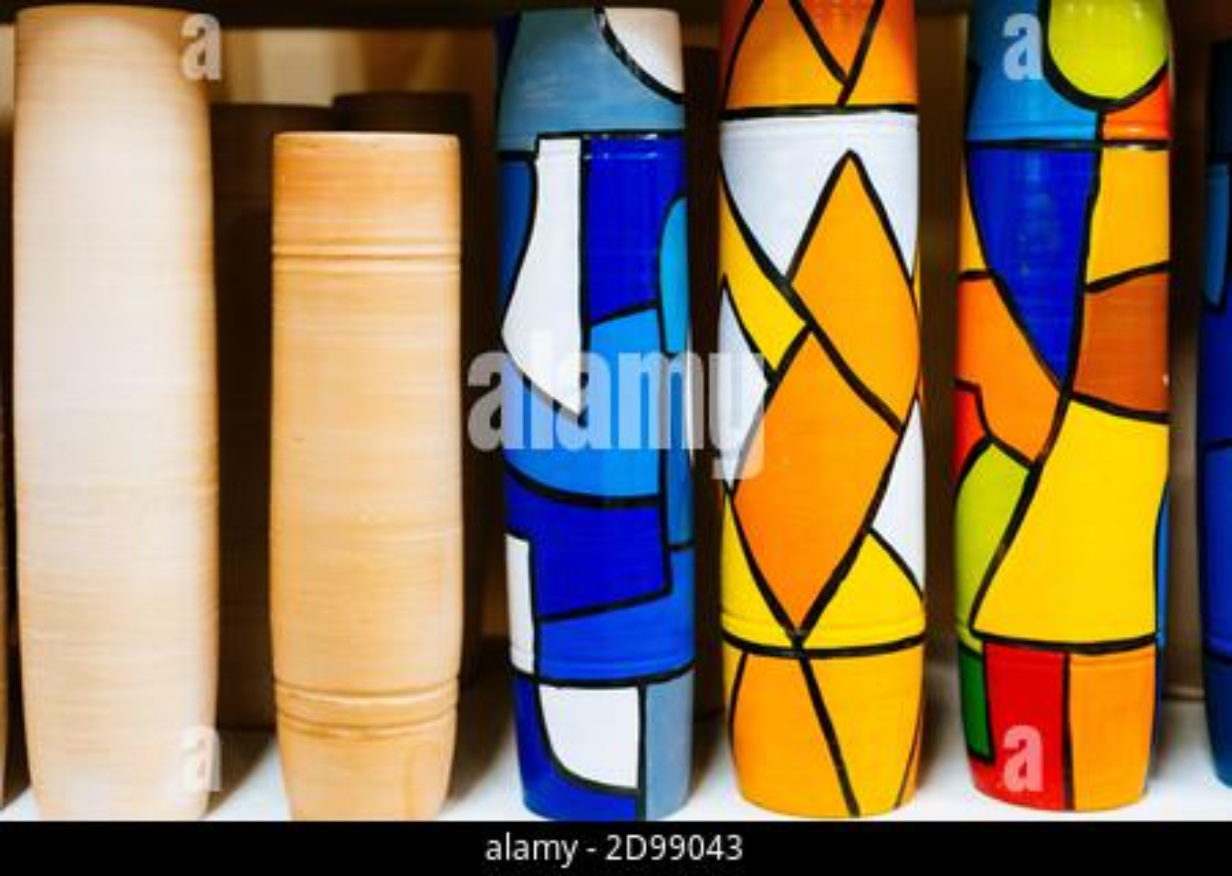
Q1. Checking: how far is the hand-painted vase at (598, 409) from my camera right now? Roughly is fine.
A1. roughly 4 feet

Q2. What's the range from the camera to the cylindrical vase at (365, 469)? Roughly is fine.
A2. roughly 4 feet

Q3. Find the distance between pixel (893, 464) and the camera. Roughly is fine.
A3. roughly 4 feet

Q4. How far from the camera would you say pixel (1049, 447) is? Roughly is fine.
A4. roughly 4 feet

